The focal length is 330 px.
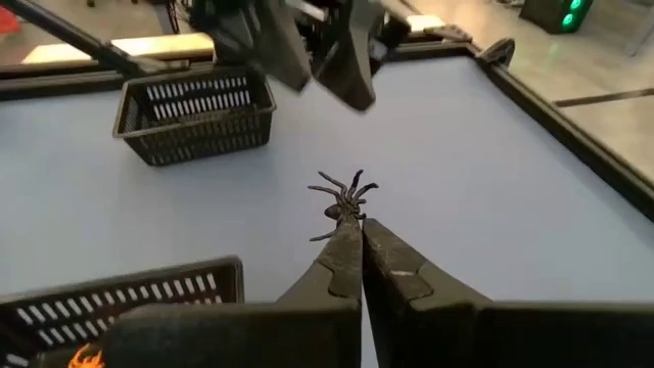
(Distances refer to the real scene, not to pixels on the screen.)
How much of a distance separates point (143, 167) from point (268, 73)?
258 mm

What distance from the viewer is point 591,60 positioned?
2486 millimetres

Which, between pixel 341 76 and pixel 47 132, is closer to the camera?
pixel 341 76

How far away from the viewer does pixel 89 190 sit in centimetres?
32.7

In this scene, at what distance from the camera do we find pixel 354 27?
0.191 m

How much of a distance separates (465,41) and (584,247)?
388mm

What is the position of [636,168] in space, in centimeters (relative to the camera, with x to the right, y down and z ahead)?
(30.6, -1.4, 32.4)

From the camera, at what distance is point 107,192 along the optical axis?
0.325m

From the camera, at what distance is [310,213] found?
1.006ft

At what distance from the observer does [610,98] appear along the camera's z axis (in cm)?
209.8

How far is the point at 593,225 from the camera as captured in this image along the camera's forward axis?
0.969 ft

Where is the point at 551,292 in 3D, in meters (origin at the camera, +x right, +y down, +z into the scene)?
(0.172, 0.085, 0.251)

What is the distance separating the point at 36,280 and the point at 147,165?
0.134 metres

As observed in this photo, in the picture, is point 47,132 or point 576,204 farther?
point 47,132

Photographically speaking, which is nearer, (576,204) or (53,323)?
(53,323)

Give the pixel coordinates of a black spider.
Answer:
(345, 199)

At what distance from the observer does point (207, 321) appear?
0.034 meters

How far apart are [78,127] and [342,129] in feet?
1.062
